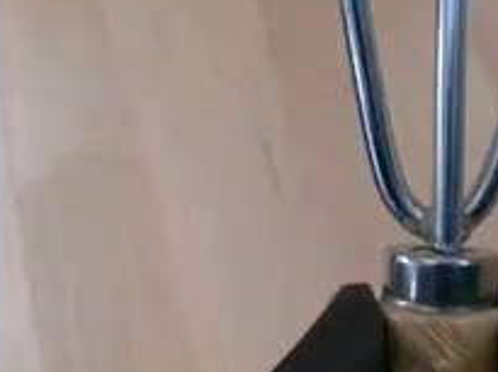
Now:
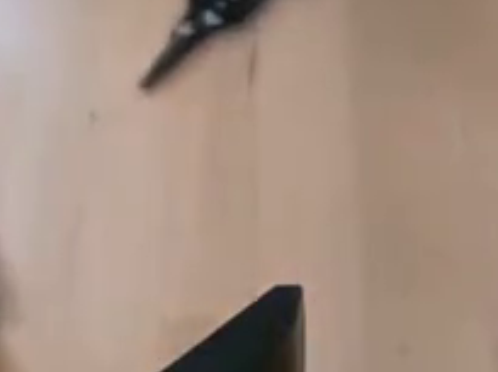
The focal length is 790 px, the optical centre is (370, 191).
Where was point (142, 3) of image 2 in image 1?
out of view
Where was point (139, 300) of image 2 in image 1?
out of view
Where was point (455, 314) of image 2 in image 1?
[392, 7]
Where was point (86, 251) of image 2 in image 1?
out of view
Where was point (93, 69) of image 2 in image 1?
out of view
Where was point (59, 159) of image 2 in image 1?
out of view
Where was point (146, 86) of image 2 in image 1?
out of view
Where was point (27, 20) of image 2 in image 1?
out of view
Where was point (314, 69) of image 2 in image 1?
out of view
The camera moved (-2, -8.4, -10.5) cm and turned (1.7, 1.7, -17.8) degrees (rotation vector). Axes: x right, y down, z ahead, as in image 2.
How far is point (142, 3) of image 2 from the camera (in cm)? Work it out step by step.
Match in image 1: out of view, so can't triangulate
Depth: about 41.9 cm
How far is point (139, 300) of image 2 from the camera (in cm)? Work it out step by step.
Match in image 1: out of view, so can't triangulate
Depth: about 34.6 cm
